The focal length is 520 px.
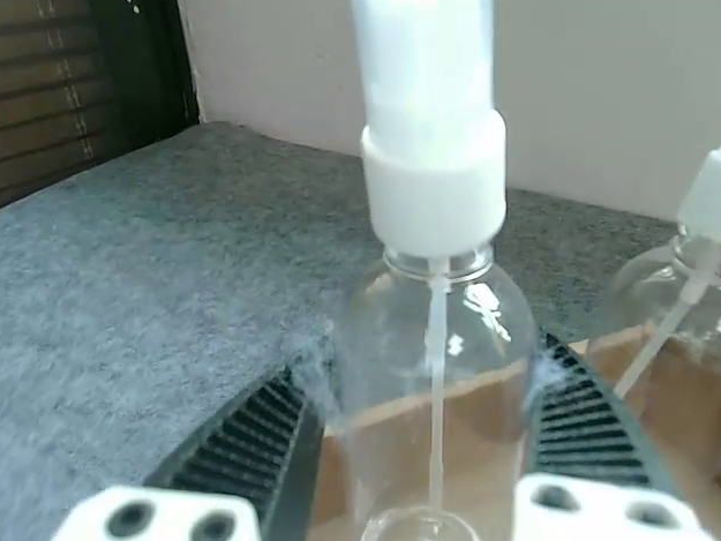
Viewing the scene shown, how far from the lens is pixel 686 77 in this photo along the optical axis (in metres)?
0.283

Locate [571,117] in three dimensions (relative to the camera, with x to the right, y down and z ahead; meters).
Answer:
(0.131, -0.095, 0.324)

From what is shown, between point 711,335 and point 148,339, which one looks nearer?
point 711,335

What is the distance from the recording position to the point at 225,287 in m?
0.283

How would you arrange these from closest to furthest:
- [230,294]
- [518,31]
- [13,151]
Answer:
[230,294]
[518,31]
[13,151]

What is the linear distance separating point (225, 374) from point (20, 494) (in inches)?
3.31

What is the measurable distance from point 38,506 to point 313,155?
30.9 cm

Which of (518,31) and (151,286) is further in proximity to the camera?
(518,31)

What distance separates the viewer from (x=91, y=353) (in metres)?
0.245

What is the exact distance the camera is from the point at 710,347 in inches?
4.86

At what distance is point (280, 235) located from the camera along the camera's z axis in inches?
12.80

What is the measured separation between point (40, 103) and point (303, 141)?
209mm

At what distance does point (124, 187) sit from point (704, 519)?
0.389 metres

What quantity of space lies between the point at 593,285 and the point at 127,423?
23.2 cm

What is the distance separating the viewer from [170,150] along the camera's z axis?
443 millimetres

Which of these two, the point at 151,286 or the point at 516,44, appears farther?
the point at 516,44

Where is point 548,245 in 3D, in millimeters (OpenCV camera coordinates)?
(111, -15, 307)

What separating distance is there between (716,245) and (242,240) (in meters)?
0.258

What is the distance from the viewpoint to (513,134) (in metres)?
0.348

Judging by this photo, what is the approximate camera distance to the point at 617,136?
316 millimetres

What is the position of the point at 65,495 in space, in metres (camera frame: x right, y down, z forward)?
(-0.105, 0.080, 0.187)

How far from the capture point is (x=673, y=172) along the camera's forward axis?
31.0 cm

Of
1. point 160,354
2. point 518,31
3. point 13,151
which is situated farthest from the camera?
point 13,151
